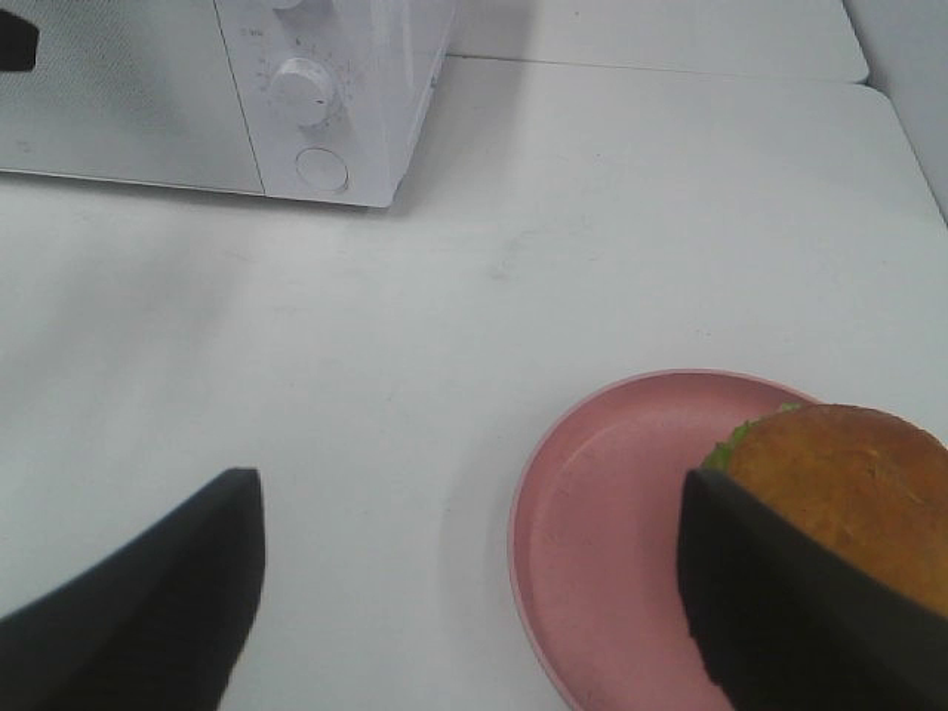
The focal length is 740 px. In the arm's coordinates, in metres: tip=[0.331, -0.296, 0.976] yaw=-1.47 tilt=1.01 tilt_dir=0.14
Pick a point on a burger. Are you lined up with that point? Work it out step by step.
Burger: pixel (845, 474)
Going straight down, the gripper lands: below the image
Offset right in the image ≈ 0.139 m
Offset up in the image ≈ 0.080 m
Image right, in the arm's axes = (cos(yaw), sin(yaw)) = (cos(-1.47), sin(-1.47)) = (0.101, -0.995)
Image up, in the arm's axes = (-sin(yaw), cos(yaw)) = (0.995, 0.101)
Move = offset right × image right + offset up × image up = 0.139 × (0.101, -0.995) + 0.080 × (0.995, 0.101) = (0.094, -0.130) m
Target = tip + move = (0.331, -0.296) + (0.094, -0.130) = (0.425, -0.426) m
Distance to move = √(0.094² + (-0.130)²) = 0.160 m
Lined up (within 0.02 m)? 0.160 ≥ 0.02, so no
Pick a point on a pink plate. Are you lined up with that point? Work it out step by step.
Pink plate: pixel (608, 519)
Going straight down, the gripper lands: below the image
Offset right in the image ≈ 0.059 m
Offset up in the image ≈ 0.099 m
Image right, in the arm's axes = (cos(yaw), sin(yaw)) = (cos(-1.47), sin(-1.47)) = (0.101, -0.995)
Image up, in the arm's axes = (-sin(yaw), cos(yaw)) = (0.995, 0.101)
Move = offset right × image right + offset up × image up = 0.059 × (0.101, -0.995) + 0.099 × (0.995, 0.101) = (0.104, -0.049) m
Target = tip + move = (0.331, -0.296) + (0.104, -0.049) = (0.435, -0.345) m
Distance to move = √(0.104² + (-0.049)²) = 0.115 m
Lined up (within 0.02 m)? 0.115 ≥ 0.02, so no
